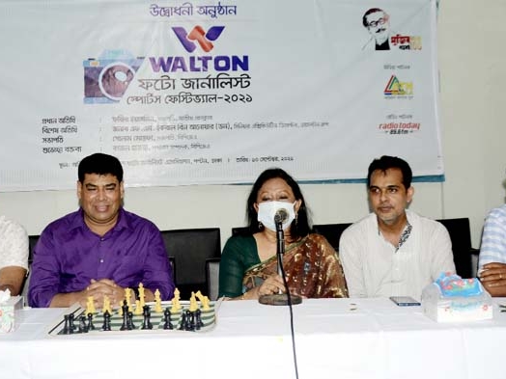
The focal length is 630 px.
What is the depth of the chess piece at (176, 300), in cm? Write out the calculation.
Edges: (176, 287), (176, 313)
Actual span ≈ 8.1 cm
Span in pixels = 313 - 287 = 26 px
Distance from the camera = focal length × actual span / span in pixels = 630 × 8.1 / 26 = 196.3 cm
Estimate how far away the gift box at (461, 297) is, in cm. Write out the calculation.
Edges: (420, 302), (493, 302)
Actual span ≈ 22.3 cm
Span in pixels = 493 - 420 = 73 px
Distance from the camera = focal length × actual span / span in pixels = 630 × 22.3 / 73 = 192.5 cm
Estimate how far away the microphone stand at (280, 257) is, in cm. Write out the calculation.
Edges: (280, 209), (280, 305)
Actual span ≈ 34.4 cm
Span in pixels = 305 - 209 = 96 px
Distance from the camera = focal length × actual span / span in pixels = 630 × 34.4 / 96 = 225.8 cm
